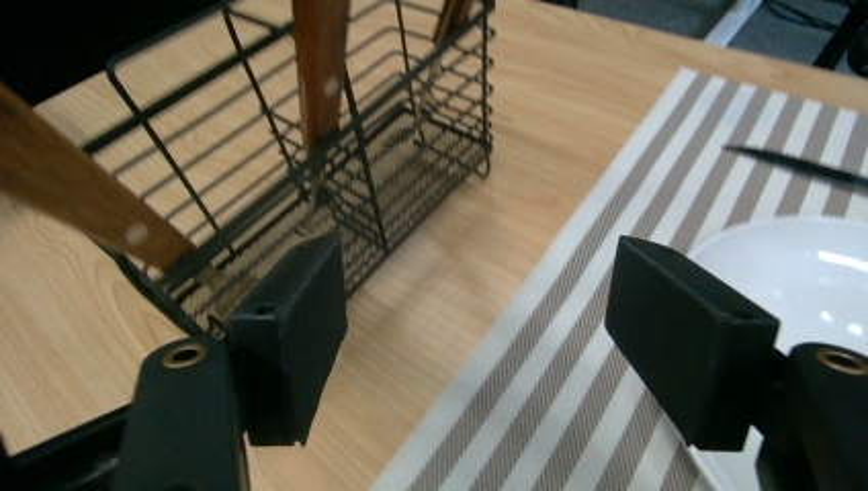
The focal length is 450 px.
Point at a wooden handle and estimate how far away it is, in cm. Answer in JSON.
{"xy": [52, 179], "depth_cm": 8.8}
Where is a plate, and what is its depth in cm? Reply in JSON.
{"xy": [791, 260], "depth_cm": 25.1}
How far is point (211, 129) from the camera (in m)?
0.392
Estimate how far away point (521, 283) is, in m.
0.269
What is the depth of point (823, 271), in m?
0.248
